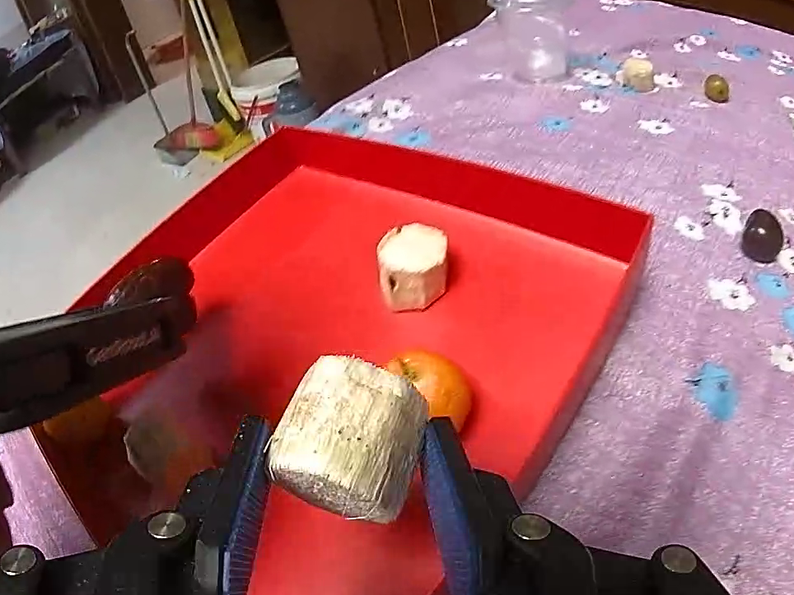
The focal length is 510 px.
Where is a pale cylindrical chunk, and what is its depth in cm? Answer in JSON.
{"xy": [347, 441], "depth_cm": 10.2}
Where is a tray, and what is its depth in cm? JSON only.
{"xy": [277, 240], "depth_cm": 28.9}
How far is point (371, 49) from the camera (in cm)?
145.7
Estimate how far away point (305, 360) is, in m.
0.226
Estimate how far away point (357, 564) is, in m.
0.157
